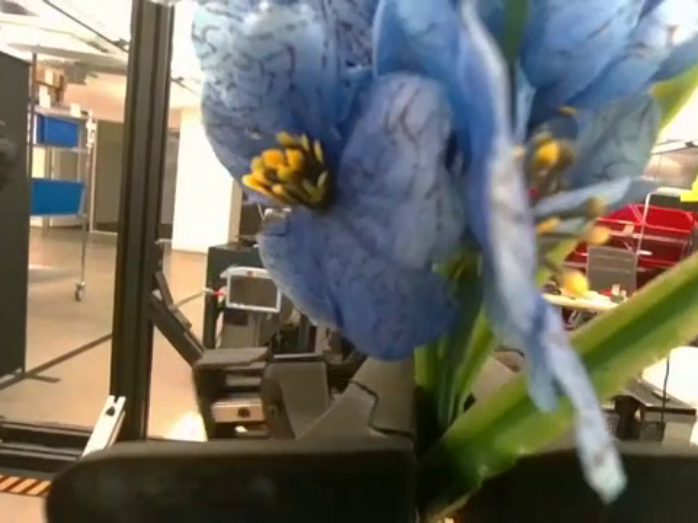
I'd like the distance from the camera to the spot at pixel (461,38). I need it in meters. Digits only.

0.063

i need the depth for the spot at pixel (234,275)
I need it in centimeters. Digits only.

261.7

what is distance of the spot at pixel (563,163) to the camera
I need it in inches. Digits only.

2.7

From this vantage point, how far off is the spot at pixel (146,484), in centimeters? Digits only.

3.6

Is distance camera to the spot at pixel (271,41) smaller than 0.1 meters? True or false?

True.

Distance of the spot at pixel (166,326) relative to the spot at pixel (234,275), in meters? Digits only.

2.100

